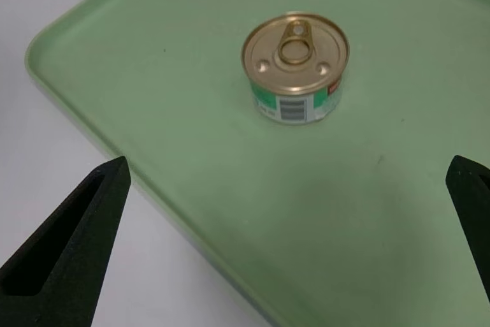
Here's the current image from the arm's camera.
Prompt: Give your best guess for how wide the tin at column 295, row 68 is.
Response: 6.1 centimetres

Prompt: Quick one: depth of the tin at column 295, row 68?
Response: That's 25.0 centimetres.

